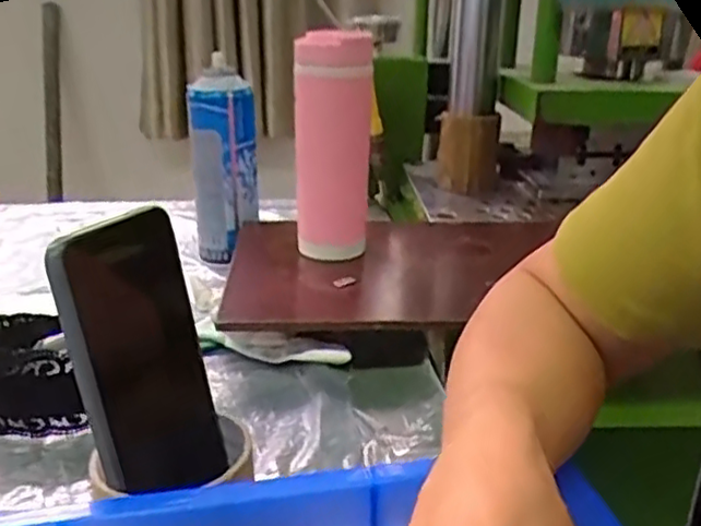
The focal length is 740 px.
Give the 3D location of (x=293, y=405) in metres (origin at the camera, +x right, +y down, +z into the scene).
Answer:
(-0.039, 0.098, 0.509)

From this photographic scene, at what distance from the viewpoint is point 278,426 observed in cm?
48.7

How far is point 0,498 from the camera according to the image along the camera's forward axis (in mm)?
418

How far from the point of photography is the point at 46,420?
18.12 inches

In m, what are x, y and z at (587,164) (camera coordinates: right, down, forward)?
(0.243, -0.101, 0.756)

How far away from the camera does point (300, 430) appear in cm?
47.6

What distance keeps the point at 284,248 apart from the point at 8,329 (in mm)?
233

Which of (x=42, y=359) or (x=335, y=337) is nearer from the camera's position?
(x=42, y=359)

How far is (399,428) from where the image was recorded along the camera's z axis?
0.484 meters

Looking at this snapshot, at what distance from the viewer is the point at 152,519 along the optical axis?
0.294 metres

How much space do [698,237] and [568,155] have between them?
0.488 meters

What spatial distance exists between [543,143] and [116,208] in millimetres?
555

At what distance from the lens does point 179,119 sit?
1.883 m

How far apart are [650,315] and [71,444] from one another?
1.129ft

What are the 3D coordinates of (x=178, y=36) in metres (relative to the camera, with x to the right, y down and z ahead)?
(-0.431, -0.567, 1.851)

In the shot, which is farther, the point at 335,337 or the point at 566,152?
the point at 566,152

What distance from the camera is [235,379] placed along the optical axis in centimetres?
54.1

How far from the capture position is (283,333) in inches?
22.03

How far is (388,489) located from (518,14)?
597 mm

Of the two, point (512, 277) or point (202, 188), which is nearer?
point (512, 277)

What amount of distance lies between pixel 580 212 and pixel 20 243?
64.1 centimetres

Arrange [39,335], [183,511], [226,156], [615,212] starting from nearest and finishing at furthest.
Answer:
1. [183,511]
2. [615,212]
3. [39,335]
4. [226,156]

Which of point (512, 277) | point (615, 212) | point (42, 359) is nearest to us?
point (615, 212)
